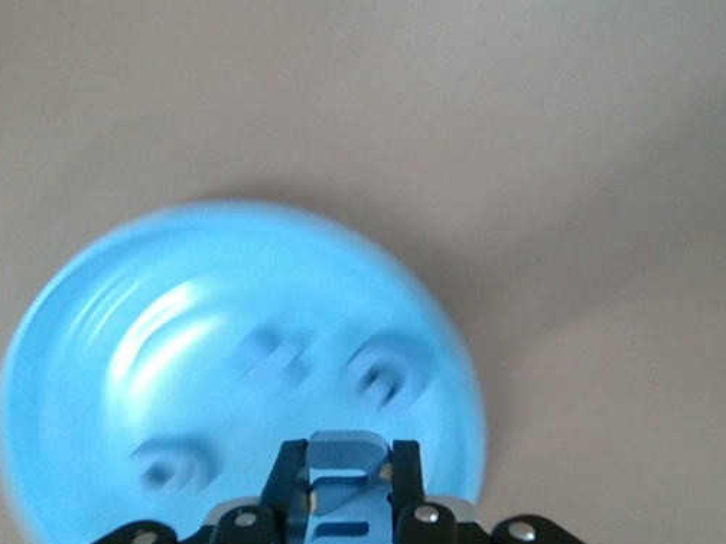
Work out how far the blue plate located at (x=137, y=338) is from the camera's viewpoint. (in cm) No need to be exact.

Roughly 24 cm from the viewpoint.

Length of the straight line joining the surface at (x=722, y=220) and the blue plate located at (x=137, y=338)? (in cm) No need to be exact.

~25 cm

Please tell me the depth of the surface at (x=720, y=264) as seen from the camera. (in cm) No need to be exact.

Looks like 23 cm.

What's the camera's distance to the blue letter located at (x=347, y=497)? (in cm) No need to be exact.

Maybe 15 cm.

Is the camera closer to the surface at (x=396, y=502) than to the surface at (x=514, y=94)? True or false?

True

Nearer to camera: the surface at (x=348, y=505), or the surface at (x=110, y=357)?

That's the surface at (x=348, y=505).

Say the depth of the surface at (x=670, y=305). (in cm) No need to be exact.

It's about 23 cm away.

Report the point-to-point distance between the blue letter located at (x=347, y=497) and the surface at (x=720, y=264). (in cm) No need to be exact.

Roughly 18 cm in a straight line.

